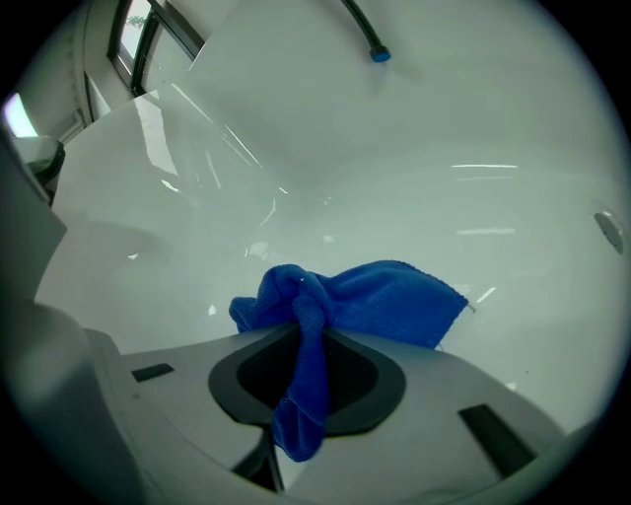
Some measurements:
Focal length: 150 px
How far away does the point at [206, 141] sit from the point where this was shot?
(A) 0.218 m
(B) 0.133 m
(A)
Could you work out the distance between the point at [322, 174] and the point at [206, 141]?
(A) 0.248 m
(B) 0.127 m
(A)
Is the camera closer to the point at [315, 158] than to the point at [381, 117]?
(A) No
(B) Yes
(A)
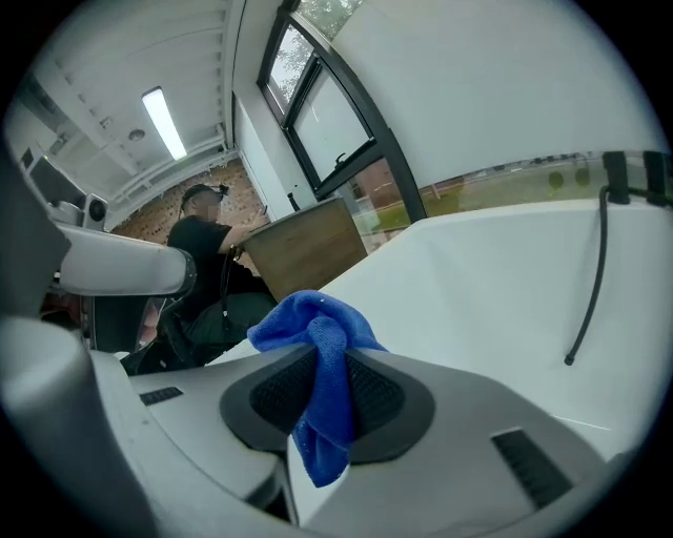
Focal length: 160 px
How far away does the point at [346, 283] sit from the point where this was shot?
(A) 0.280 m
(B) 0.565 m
(A)
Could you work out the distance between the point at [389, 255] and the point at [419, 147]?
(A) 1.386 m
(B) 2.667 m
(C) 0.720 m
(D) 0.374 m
(C)
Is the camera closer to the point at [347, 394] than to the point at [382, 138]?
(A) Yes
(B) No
(A)
